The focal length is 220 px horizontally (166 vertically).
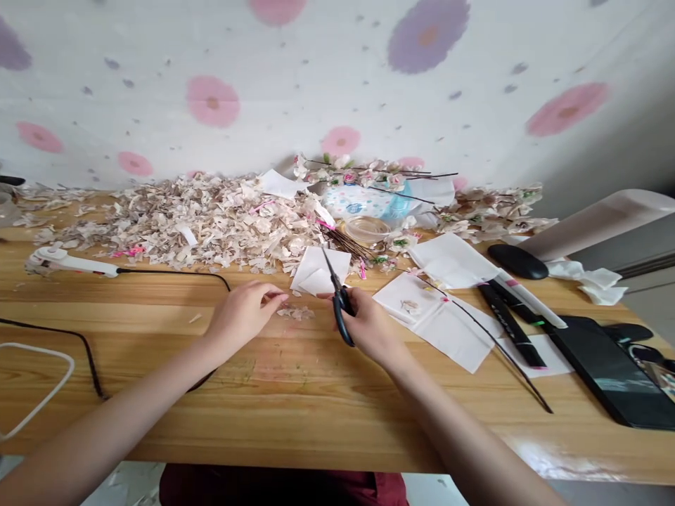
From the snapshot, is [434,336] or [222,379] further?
[434,336]

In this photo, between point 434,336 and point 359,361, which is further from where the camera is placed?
point 434,336

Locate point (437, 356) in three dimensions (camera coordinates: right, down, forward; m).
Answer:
(0.125, 0.185, 0.351)

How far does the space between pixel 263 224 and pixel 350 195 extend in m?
0.194

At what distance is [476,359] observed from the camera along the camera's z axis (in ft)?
1.198

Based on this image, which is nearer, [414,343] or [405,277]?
[414,343]

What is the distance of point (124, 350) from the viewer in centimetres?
24.4

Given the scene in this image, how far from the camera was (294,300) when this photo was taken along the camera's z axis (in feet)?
1.181

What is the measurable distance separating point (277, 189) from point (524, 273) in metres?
0.484

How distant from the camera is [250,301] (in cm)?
25.0

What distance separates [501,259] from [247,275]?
0.477 meters

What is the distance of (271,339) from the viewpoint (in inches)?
12.10

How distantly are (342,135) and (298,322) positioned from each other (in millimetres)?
461

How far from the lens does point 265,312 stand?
0.273m

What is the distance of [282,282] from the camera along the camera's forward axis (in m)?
0.371

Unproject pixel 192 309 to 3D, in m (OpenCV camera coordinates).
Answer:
(-0.220, 0.116, 0.297)

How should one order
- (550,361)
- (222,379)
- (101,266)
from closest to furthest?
(222,379), (101,266), (550,361)

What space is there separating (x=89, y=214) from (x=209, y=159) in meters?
0.325

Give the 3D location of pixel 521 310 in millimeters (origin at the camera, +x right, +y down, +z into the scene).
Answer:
(273, 119, 442)

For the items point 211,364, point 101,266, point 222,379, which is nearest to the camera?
point 211,364

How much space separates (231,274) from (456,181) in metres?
0.585

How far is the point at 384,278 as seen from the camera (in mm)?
427

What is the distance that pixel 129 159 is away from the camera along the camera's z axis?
0.386 metres
